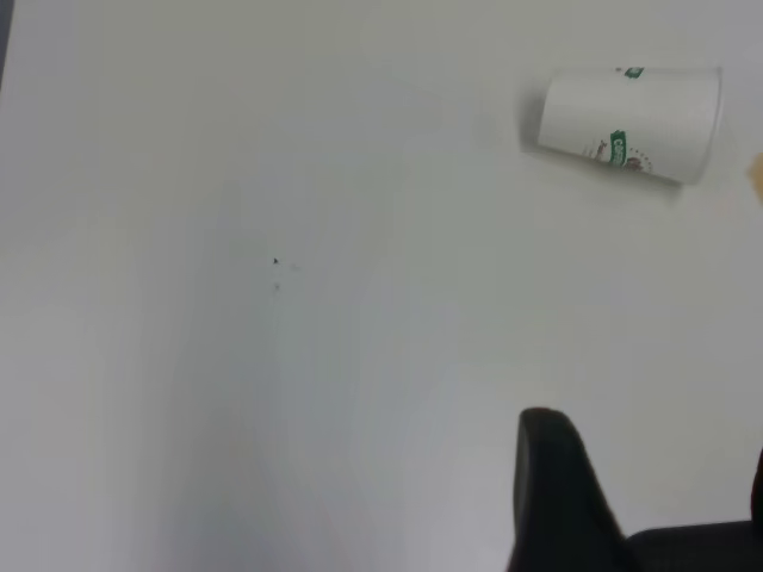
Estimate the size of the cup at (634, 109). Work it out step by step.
True size ≈ 12.0 cm
Edge pixels: (549, 88), (716, 130)
Size in the image = √((716 - 549)² + (130 - 88)²) = 172 px
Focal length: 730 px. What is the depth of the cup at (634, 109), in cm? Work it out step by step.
Distance from the camera = focal length · true size / size in the image = 730 · 12.0 / 172 = 50.9 cm
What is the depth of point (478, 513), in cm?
48.0
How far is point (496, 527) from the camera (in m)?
0.477
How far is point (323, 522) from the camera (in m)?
0.476
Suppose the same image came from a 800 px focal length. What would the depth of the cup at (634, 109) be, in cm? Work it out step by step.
Distance from the camera = focal length · true size / size in the image = 800 · 12.0 / 172 = 55.8 cm
